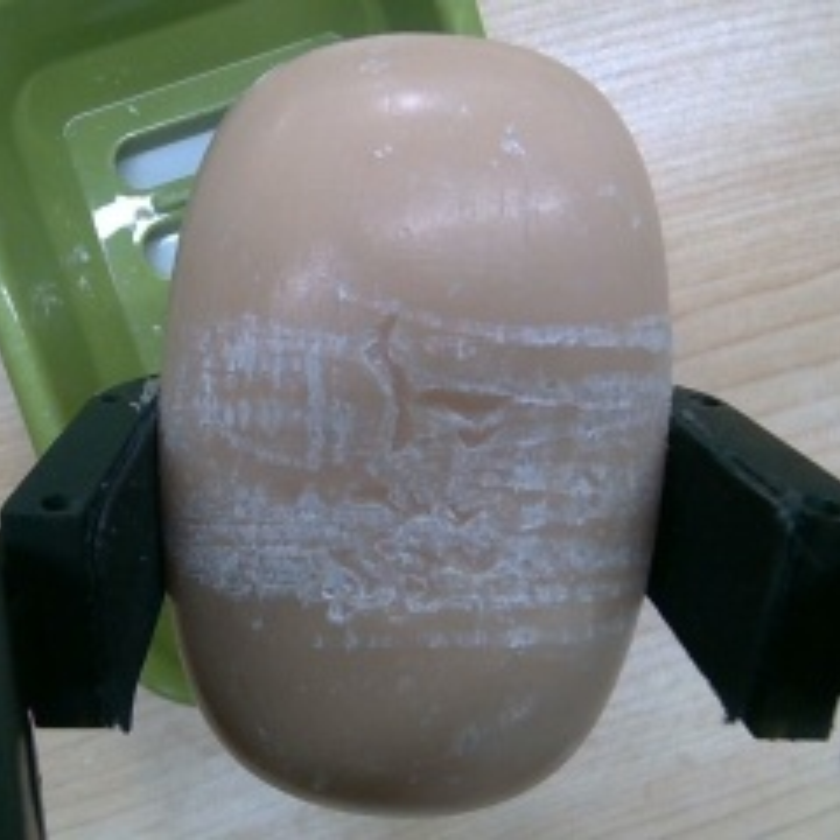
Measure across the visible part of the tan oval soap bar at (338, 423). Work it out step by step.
True size ≈ 5.2 cm
Edge pixels: (162, 423), (666, 423)
Apparent size = 666 - 162 = 504 px
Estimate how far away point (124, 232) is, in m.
0.15
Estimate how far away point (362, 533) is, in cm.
7.3
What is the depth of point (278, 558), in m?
0.07
